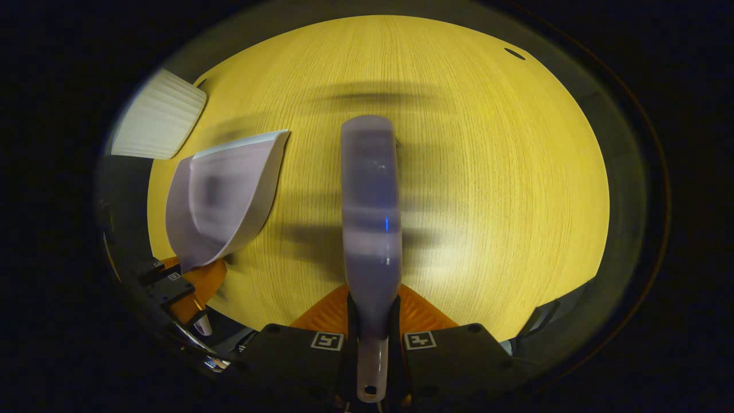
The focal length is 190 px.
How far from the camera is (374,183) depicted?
0.097 meters

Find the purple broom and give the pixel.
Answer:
(369,212)

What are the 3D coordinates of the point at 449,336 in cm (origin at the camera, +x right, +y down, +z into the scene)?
(3.9, 6.9, 6.3)

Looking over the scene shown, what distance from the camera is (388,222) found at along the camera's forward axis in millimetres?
101

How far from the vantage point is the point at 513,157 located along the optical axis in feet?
0.447

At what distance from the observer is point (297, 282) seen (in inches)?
6.53

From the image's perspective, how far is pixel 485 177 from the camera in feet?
0.465

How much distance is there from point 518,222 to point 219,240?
1.121 ft

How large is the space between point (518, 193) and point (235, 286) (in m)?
0.355

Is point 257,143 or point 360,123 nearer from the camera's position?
point 360,123

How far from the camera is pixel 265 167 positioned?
0.442 feet

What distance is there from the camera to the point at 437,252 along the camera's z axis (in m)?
0.150

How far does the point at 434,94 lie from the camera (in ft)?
0.469

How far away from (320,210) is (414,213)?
0.271ft

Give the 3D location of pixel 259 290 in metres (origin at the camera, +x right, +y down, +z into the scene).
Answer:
(-0.130, 0.108, 0.172)

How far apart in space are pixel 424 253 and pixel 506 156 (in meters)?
0.138

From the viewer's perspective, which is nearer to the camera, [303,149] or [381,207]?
[381,207]
